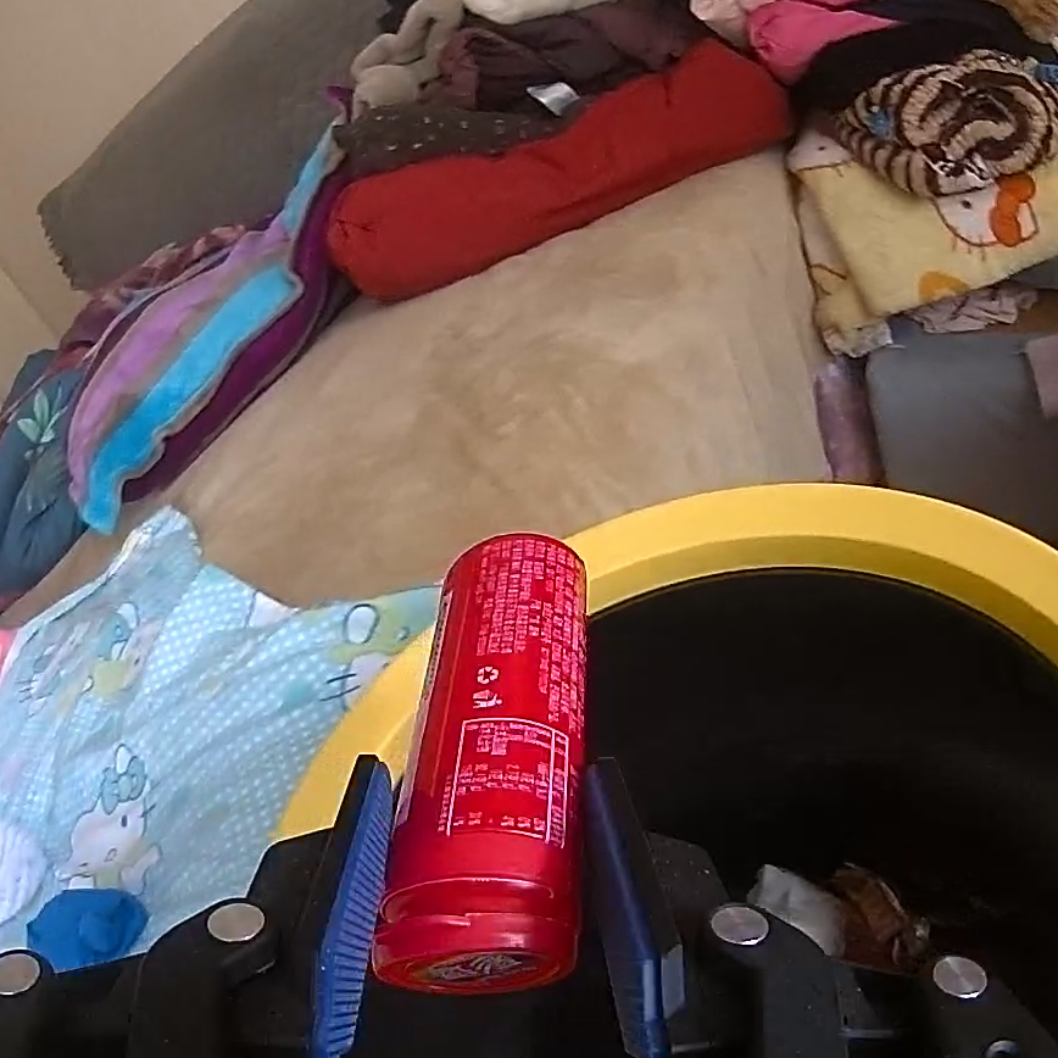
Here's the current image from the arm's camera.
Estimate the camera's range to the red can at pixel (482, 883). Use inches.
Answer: Around 4.0 inches
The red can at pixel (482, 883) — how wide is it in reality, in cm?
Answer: Around 2.8 centimetres
